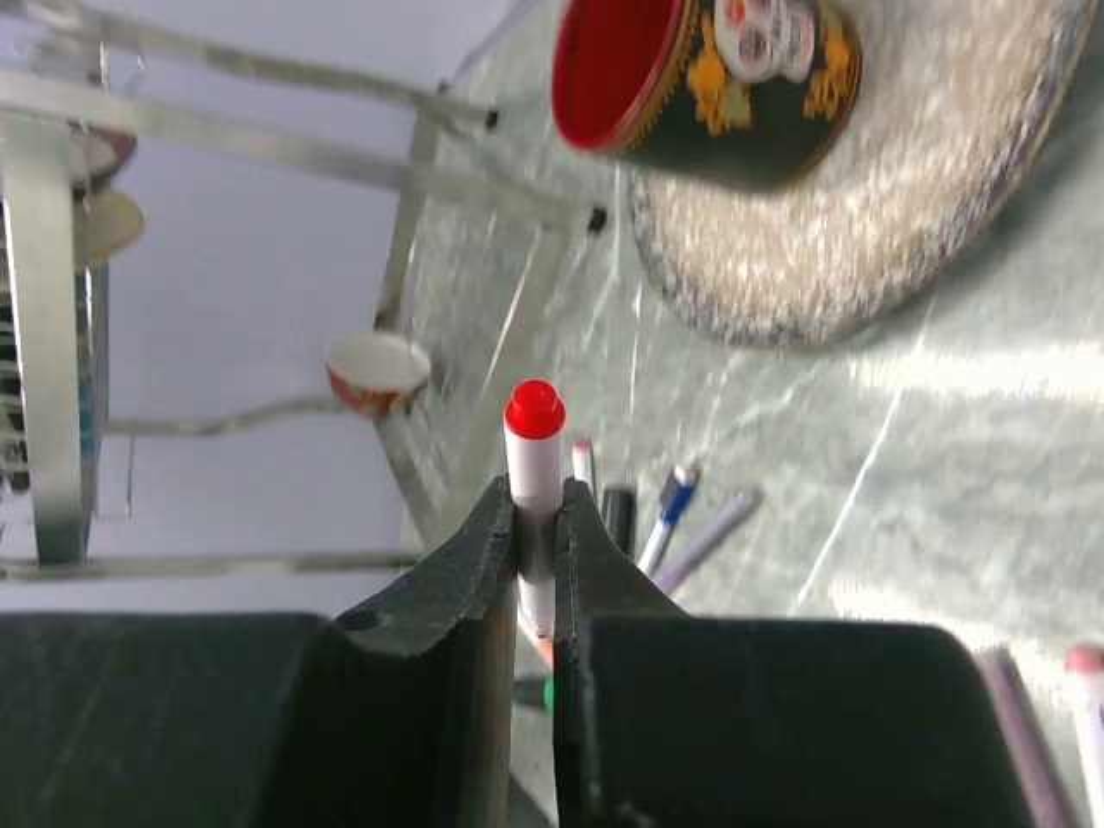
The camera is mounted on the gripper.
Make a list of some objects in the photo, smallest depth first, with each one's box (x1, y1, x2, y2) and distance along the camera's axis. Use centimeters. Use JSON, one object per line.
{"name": "purple marker", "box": [975, 647, 1078, 828], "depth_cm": 24.2}
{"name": "round speckled tray", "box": [628, 0, 1095, 348], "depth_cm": 27.8}
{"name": "dark green mug", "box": [552, 0, 862, 191], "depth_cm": 29.5}
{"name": "purple marker", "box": [652, 488, 759, 595], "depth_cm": 37.8}
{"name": "blue and white marker", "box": [638, 462, 700, 576], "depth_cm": 41.5}
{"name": "white metal rack", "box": [0, 0, 604, 578], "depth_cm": 42.4}
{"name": "red and white bowl", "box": [326, 331, 431, 419], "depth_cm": 74.6}

